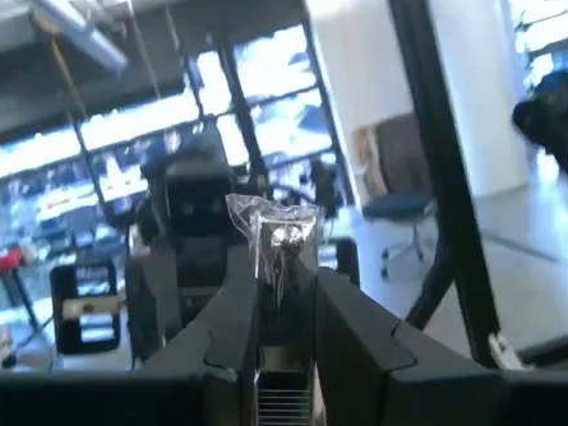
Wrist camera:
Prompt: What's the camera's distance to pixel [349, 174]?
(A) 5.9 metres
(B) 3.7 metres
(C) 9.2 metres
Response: B

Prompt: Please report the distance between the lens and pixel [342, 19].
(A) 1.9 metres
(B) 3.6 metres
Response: B

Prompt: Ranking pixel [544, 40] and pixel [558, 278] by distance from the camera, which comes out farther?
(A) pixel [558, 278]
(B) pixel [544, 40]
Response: B

